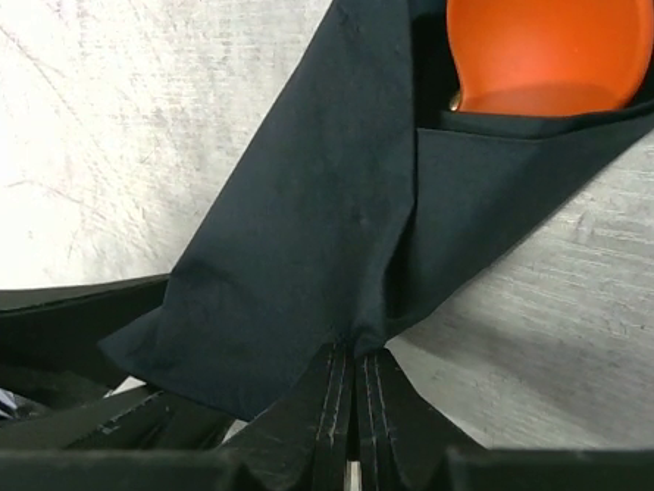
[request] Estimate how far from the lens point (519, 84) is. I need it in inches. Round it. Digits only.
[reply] 4
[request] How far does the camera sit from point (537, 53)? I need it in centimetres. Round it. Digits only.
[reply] 11
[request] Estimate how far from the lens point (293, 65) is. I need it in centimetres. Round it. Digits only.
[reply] 17
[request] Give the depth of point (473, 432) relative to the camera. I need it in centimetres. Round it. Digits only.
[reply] 16
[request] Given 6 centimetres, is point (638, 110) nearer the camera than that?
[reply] Nope.
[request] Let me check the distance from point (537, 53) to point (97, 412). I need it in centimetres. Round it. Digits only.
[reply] 15
